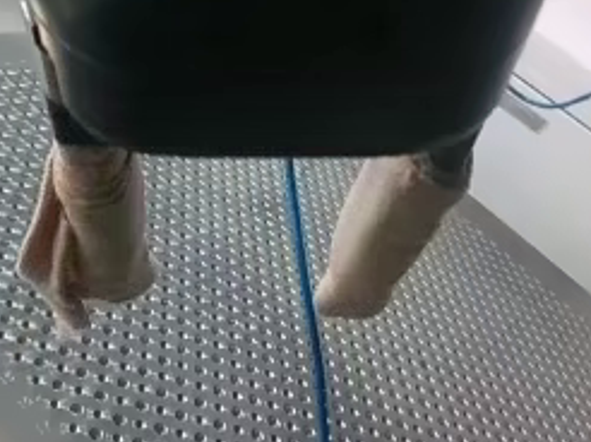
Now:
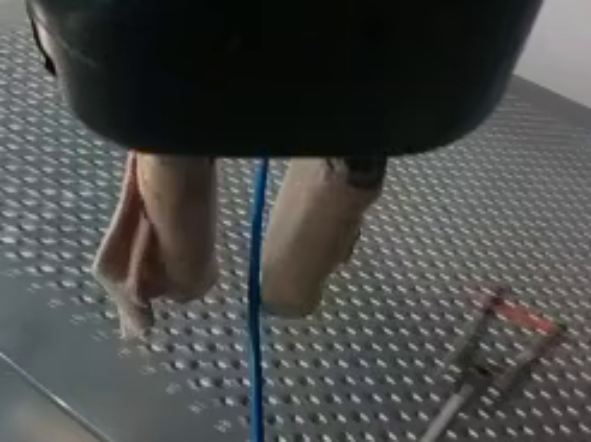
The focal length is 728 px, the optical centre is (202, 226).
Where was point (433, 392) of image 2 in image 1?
out of view
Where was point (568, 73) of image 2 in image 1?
[560, 230]
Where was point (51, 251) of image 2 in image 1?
[18, 316]
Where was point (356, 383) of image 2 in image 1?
out of view
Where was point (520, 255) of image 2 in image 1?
[481, 427]
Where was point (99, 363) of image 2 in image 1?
out of view
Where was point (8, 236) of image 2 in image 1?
out of view
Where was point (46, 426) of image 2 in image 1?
out of view
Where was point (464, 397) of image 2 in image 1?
out of view
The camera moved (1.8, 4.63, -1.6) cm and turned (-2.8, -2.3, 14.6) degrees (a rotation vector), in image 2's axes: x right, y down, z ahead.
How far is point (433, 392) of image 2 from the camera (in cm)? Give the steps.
Match in image 1: out of view, so can't triangulate
Depth by eye ≈ 48.7 cm
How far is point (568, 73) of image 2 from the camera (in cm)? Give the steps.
Match in image 1: (560, 230)
Lens distortion: small
Corrected for the turn = (560, 230) rotated by (2.8, 2.3, -14.6) degrees = (583, 98)
Disparity in y = 98 − 73 = 25 px
Pixels from centre = 98 − 226 = -128 px
Depth = (focal length × move down − pixels from centre × move ahead) / disparity = (728 × 4.63 − (-128) × (-1.6)) / 25 = (3370.64 − 204.8) / 25 = 3165.84 / 25 = 126.6 cm
